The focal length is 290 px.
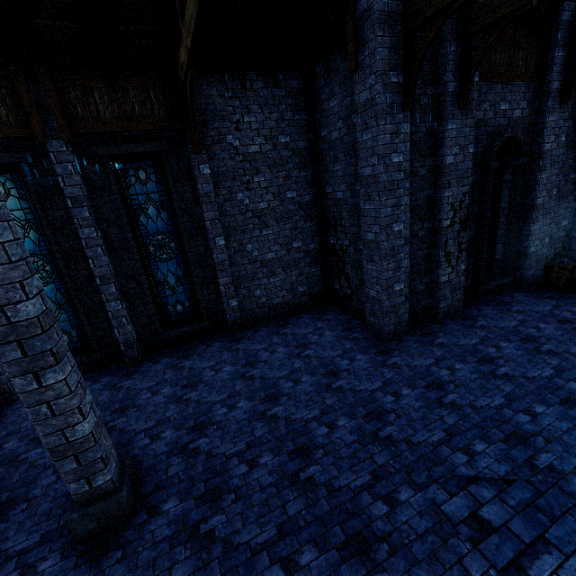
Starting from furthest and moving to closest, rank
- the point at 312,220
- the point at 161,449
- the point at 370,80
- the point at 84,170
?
the point at 312,220 > the point at 84,170 > the point at 370,80 > the point at 161,449

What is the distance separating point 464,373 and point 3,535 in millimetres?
8186

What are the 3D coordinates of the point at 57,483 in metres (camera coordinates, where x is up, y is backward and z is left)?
(-3.28, -4.82, 3.86)

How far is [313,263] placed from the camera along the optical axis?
32.3 feet

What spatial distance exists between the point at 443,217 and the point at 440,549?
6.56m

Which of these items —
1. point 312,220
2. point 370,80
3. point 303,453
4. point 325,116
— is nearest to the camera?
point 303,453

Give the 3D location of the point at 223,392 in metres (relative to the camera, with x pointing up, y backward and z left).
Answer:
(-2.36, -6.48, 1.45)

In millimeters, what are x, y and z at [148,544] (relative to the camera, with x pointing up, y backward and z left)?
(-3354, -3760, 1815)

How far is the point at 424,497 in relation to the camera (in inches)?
152

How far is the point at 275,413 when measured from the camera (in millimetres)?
5660

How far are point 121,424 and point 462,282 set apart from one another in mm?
9164

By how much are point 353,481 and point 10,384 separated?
8516 millimetres

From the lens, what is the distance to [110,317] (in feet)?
25.3

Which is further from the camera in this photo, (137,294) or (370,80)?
(137,294)

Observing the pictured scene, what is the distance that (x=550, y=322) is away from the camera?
7371 millimetres

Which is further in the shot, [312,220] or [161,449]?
[312,220]

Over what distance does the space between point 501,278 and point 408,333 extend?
3.97 m

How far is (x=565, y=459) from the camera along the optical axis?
4.08 metres

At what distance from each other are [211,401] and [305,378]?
213cm

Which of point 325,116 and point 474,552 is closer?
point 474,552

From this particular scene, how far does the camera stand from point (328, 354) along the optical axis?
737 cm

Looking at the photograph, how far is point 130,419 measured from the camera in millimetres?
6047

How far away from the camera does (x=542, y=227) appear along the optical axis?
29.6 ft
